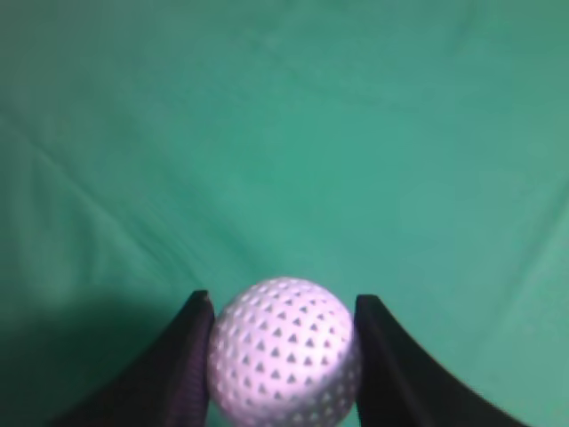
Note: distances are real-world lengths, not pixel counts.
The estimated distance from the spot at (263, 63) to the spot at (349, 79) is 7.0 centimeters.
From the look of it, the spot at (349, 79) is 31.7 centimeters from the camera.
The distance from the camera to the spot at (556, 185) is 25.9 centimeters.
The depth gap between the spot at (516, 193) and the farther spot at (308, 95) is 5.8 centimeters.
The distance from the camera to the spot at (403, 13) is 32.7 centimeters.
